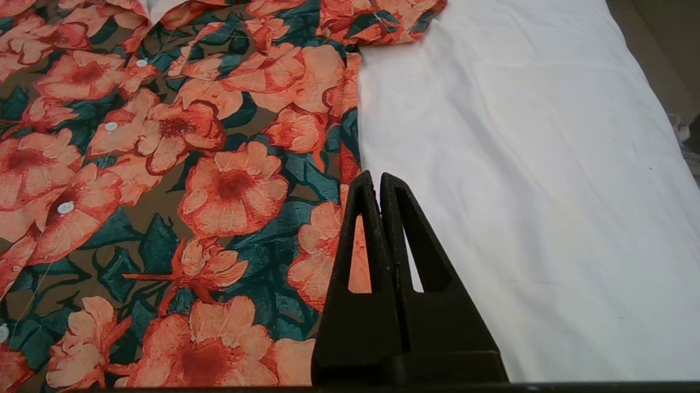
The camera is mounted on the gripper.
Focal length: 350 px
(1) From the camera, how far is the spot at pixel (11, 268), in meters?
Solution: 0.290 m from the camera.
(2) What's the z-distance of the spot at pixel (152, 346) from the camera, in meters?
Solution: Looks like 0.257 m.
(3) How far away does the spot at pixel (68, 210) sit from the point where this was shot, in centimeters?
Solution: It's roughly 31.7 cm from the lens.
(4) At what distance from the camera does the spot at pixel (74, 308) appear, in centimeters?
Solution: Approximately 26.9 cm.
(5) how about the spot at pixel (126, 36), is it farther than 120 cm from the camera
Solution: No
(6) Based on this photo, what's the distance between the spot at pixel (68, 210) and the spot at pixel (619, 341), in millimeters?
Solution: roughly 456 mm
